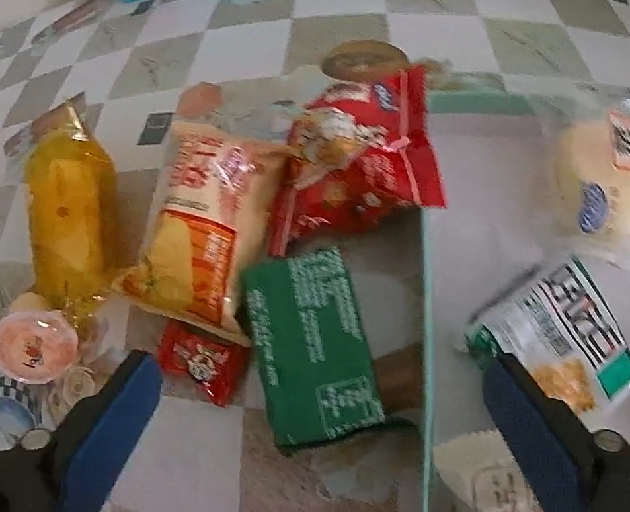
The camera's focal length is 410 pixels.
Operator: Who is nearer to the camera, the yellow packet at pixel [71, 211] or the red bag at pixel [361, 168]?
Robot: The red bag.
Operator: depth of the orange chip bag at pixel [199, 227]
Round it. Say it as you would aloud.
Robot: Six inches.
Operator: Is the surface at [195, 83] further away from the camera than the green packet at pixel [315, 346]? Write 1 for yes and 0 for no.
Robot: 1
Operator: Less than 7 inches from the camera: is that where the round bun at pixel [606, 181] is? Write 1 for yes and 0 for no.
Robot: 1
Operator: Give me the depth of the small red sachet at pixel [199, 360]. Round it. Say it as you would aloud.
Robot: Six inches.
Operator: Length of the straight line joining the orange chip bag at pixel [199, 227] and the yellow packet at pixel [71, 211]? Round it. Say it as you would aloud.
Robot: Three inches.
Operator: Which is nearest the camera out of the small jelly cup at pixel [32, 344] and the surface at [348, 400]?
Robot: The surface at [348, 400].
